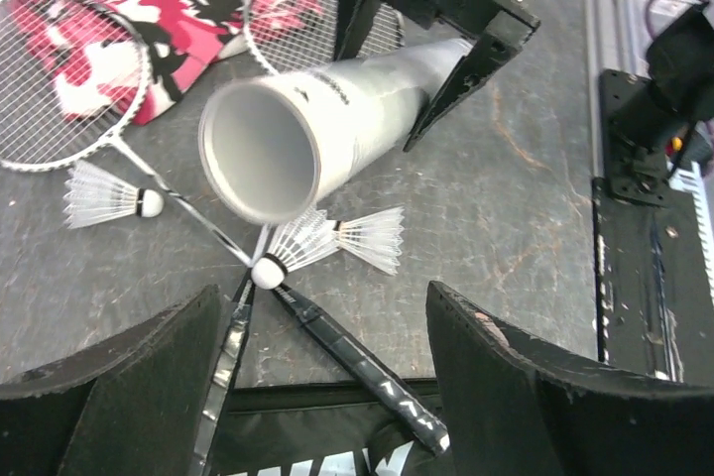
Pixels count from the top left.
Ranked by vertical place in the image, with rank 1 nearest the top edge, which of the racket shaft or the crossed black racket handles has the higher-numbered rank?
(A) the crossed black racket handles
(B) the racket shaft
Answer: (A)
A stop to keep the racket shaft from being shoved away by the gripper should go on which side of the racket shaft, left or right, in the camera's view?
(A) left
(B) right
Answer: (A)
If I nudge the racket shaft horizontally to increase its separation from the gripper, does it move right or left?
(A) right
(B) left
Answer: (B)
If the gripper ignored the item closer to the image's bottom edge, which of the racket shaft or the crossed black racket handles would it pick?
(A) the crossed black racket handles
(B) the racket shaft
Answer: (B)
